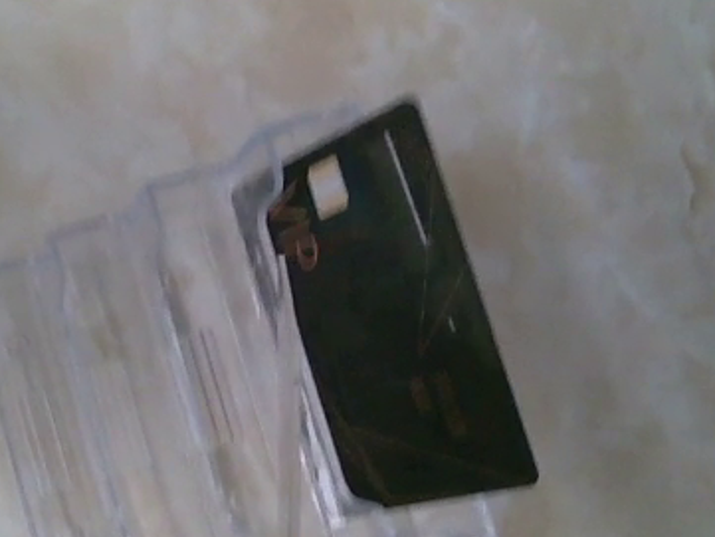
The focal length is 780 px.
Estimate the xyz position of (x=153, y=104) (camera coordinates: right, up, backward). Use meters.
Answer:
(-0.070, 0.056, -0.264)

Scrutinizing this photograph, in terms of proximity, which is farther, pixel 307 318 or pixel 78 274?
pixel 78 274

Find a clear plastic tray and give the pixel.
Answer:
[127,421]

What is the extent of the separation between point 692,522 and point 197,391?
0.627 feet

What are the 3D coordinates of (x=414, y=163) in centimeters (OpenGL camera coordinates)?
(1.2, 2.2, -17.1)

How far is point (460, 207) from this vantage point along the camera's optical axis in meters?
0.293

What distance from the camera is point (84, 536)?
22.7cm

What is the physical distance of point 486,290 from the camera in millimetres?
289

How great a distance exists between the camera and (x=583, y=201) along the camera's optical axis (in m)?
0.310

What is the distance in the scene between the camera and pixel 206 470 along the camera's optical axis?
0.798ft

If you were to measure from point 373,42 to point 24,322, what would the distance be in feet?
0.525

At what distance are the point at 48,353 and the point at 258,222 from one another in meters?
0.095

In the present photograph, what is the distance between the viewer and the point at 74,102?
256 millimetres

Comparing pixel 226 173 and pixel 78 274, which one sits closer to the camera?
pixel 78 274

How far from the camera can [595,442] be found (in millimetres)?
290

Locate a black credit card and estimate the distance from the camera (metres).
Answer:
(408, 339), 0.171 metres

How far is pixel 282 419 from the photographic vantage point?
254 millimetres

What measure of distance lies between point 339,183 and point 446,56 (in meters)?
0.145

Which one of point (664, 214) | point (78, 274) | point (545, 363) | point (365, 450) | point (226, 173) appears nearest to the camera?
point (365, 450)
